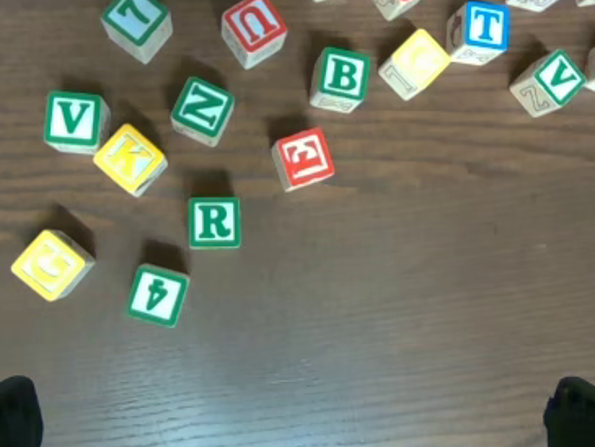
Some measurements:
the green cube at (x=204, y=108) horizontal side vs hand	left
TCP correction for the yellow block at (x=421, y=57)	84 mm to the right; 17 mm up
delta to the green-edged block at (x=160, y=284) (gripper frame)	74 mm to the left; 96 mm down; 188 mm forward
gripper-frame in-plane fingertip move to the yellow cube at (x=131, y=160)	92 mm to the left; 32 mm down
